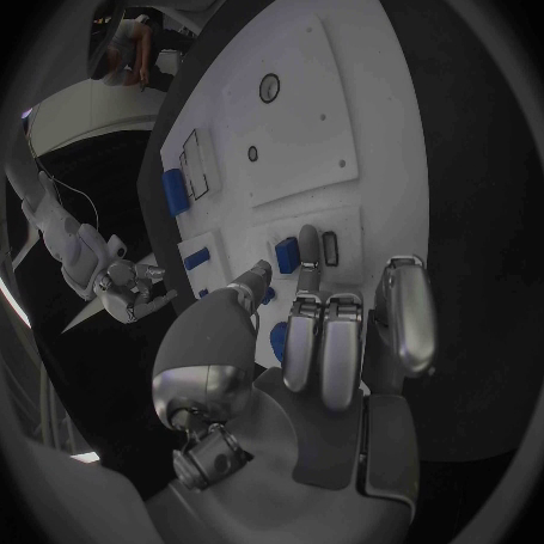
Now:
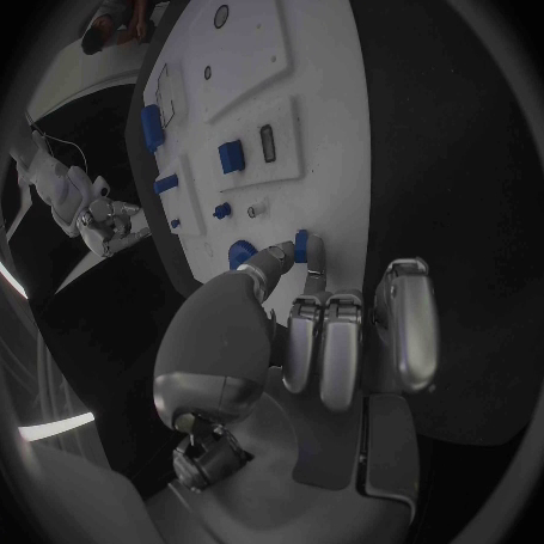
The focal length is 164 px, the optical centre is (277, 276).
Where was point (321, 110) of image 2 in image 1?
[385, 223]
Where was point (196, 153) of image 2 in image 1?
[233, 232]
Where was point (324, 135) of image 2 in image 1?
[386, 247]
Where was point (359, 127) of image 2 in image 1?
[418, 242]
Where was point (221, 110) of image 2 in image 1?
[272, 201]
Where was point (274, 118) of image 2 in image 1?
[339, 227]
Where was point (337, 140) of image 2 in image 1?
[398, 252]
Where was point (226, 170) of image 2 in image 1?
[284, 271]
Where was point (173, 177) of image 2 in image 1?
[204, 251]
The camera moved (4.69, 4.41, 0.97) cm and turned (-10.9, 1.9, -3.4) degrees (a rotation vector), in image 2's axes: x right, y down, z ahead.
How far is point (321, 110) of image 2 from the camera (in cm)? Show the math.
In image 1: (385, 223)
Lens distortion: too large to triangulate
Depth by eye ≈ 8.6 cm
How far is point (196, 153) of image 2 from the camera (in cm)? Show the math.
In image 1: (233, 232)
Lens distortion: too large to triangulate
Depth by eye ≈ 17.7 cm
